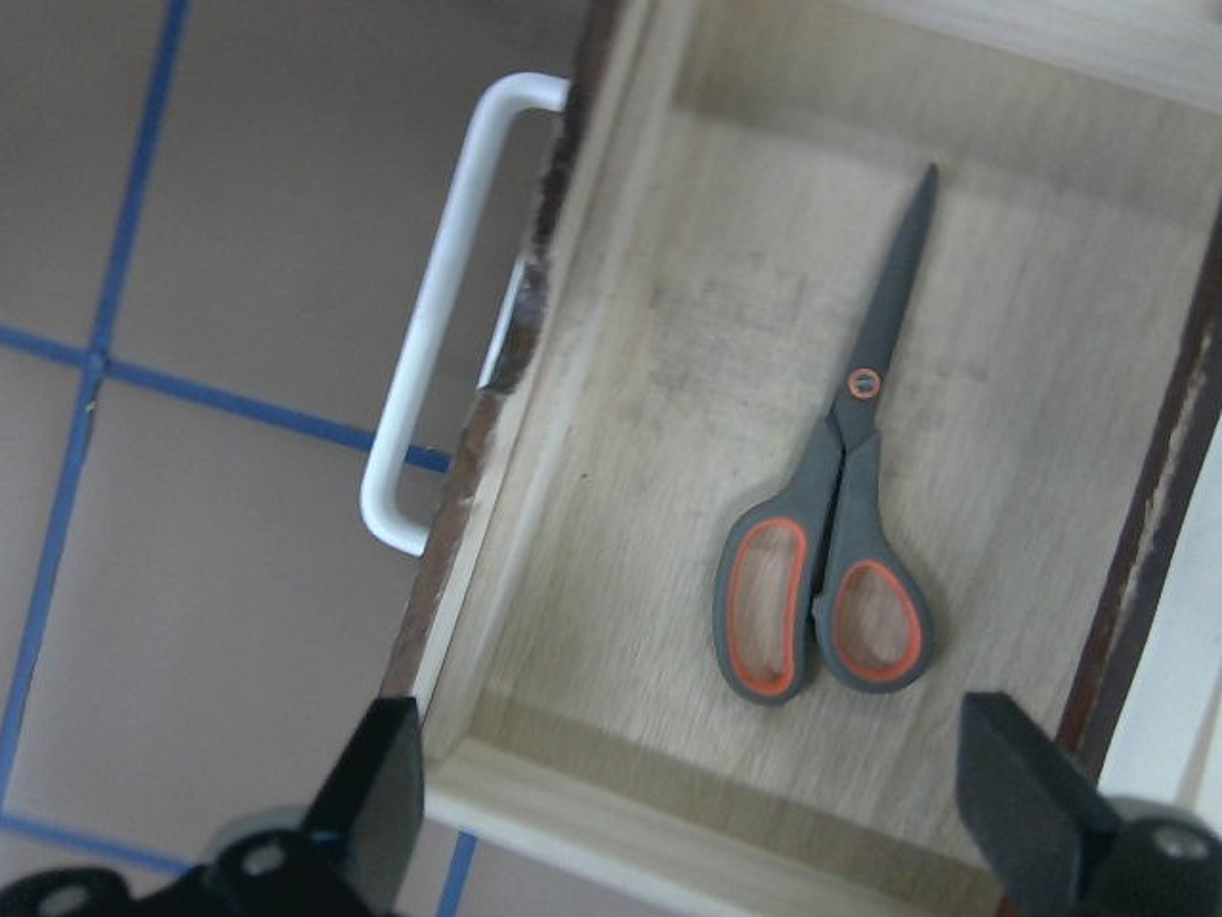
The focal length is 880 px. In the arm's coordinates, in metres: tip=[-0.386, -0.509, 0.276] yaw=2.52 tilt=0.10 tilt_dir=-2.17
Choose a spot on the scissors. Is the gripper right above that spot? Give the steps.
Scissors: at (808, 553)
Going straight down, the gripper lands at: (651, 616)
Offset right in the image ≈ 0.054 m
Offset up in the image ≈ 0.024 m
Image right, in the arm's axes = (cos(yaw), sin(yaw)) = (cos(2.52), sin(2.52)) = (-0.813, 0.582)
Image up, in the arm's axes = (-sin(yaw), cos(yaw)) = (-0.582, -0.813)
Move = offset right × image right + offset up × image up = 0.054 × (-0.813, 0.582) + 0.024 × (-0.582, -0.813) = (-0.058, 0.012) m
New position = tip + move = (-0.386, -0.509) + (-0.058, 0.012) = (-0.444, -0.497) m
Distance to move = √((-0.058)² + 0.012²) = 0.059 m
Lined up (within 0.02 m)? 0.059 ≥ 0.02, so no
